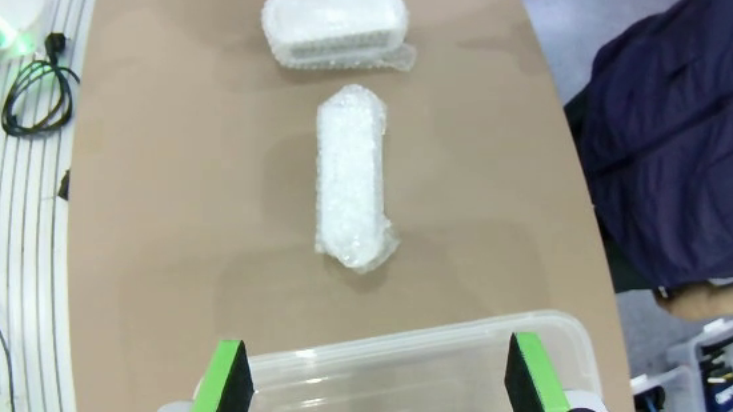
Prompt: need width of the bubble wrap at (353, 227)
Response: ~0.058 m.

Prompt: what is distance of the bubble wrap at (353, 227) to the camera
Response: ~0.413 m.

